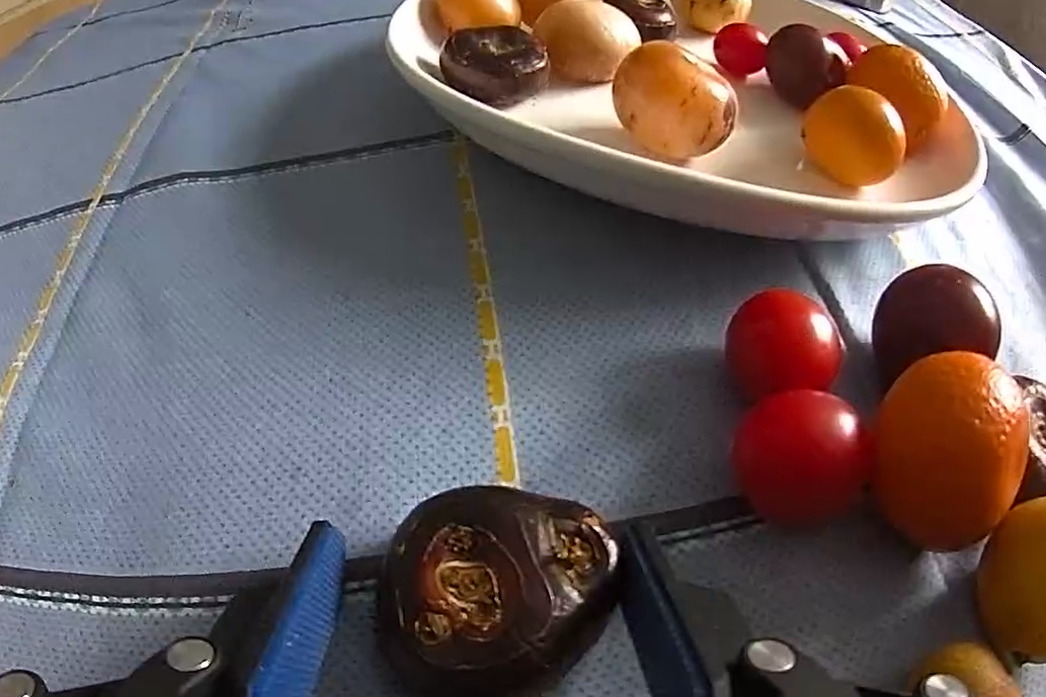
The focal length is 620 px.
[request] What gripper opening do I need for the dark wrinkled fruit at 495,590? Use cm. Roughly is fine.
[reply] ~4 cm
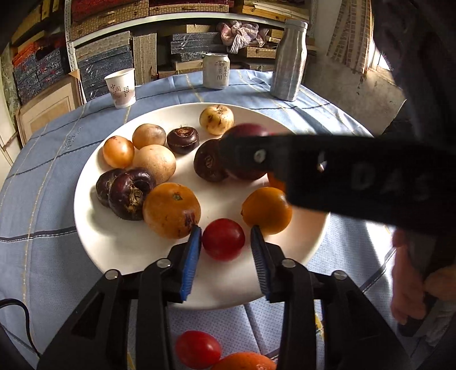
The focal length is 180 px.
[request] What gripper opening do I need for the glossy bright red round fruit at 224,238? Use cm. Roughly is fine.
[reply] ~3 cm
